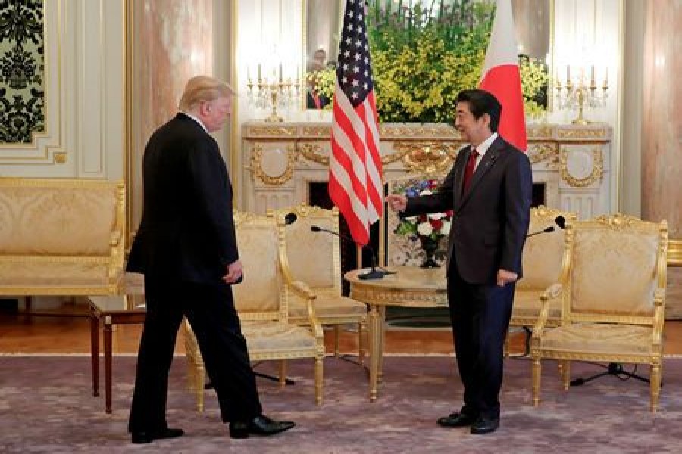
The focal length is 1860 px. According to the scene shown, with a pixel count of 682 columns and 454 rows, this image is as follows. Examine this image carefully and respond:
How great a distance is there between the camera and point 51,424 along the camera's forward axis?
30.0ft

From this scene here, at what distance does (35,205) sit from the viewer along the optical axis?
1450cm

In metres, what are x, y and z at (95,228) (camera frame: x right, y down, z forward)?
(-1.90, 0.01, 14.36)

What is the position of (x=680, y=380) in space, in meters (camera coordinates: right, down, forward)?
(2.02, 0.91, 11.06)

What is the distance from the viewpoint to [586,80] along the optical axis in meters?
15.7

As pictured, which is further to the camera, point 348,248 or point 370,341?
point 348,248

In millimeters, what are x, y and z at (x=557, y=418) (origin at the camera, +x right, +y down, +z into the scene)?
(1104, 977, 9486)

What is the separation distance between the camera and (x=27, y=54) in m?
15.1

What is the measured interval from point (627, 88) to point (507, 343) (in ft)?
16.1

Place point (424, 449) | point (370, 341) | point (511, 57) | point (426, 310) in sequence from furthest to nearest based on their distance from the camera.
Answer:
point (426, 310), point (511, 57), point (370, 341), point (424, 449)

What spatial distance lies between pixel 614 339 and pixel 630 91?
21.1 feet

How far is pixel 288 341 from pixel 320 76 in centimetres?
661

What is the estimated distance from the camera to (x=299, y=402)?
993cm

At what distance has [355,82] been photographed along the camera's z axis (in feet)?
40.4

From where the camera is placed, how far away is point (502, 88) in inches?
493

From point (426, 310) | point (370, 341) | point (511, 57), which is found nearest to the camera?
point (370, 341)

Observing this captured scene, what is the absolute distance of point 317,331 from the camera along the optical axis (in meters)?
9.79

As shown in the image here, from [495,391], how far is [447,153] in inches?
253

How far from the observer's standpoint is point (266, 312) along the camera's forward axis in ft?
33.8

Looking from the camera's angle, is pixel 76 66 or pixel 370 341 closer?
pixel 370 341

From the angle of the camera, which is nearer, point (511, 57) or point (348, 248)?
point (511, 57)

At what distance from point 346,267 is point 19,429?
22.3 ft

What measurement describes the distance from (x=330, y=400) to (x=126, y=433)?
4.98 ft
